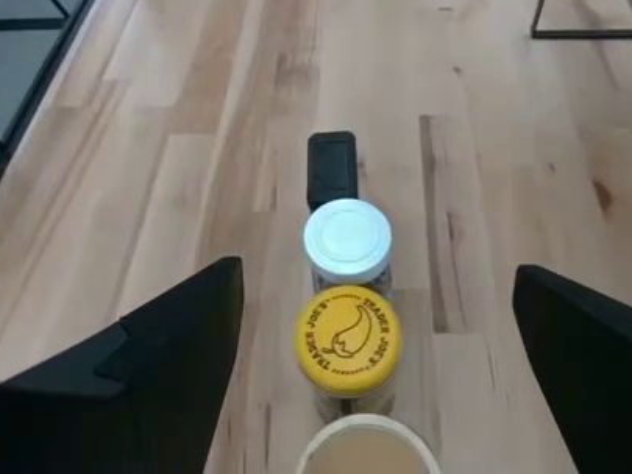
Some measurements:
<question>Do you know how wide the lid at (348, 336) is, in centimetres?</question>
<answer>Approximately 5 centimetres.</answer>
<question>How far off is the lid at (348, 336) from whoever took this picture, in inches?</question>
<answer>Approximately 9 inches.</answer>
